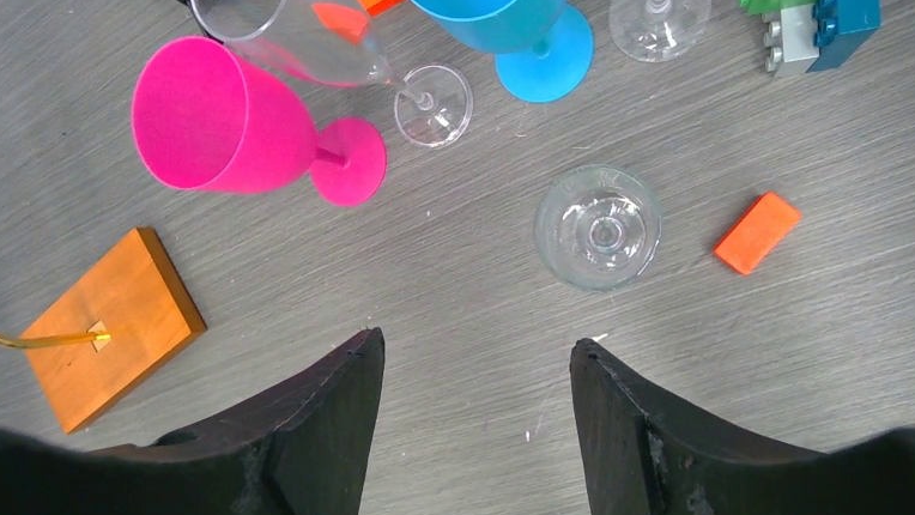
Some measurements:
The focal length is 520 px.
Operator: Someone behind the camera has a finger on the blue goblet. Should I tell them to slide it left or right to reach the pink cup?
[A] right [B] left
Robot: [B]
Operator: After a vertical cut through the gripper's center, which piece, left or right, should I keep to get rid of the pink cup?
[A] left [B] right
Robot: [B]
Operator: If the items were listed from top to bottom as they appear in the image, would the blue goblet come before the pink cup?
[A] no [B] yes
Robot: [B]
